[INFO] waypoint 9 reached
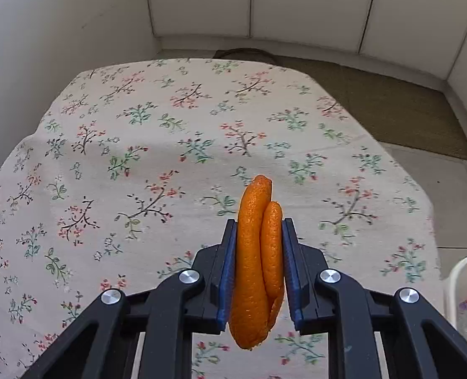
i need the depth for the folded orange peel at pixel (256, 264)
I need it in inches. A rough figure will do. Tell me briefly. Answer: 4 in from the camera.
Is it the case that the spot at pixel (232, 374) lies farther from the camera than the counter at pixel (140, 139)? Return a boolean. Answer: False
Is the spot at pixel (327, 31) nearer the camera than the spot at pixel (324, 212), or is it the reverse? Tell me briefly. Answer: The spot at pixel (324, 212) is closest.
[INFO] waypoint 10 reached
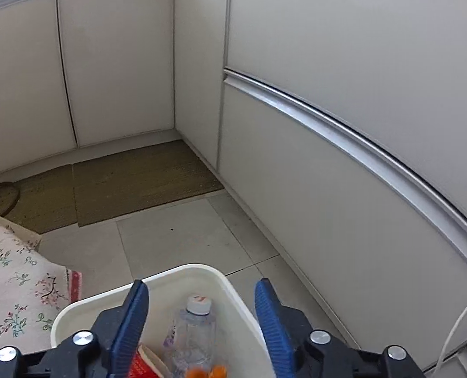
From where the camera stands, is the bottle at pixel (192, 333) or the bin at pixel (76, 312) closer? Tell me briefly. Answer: The bin is closer to the camera.
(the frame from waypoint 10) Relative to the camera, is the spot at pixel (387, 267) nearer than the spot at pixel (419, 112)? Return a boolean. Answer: False
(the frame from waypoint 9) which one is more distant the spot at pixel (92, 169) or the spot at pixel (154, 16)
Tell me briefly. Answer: The spot at pixel (154, 16) is the farther one.
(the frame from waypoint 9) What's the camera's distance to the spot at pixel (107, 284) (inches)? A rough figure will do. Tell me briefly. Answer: Maybe 8 in.
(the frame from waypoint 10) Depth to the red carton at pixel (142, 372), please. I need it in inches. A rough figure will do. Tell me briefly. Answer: Somewhere near 13 in.
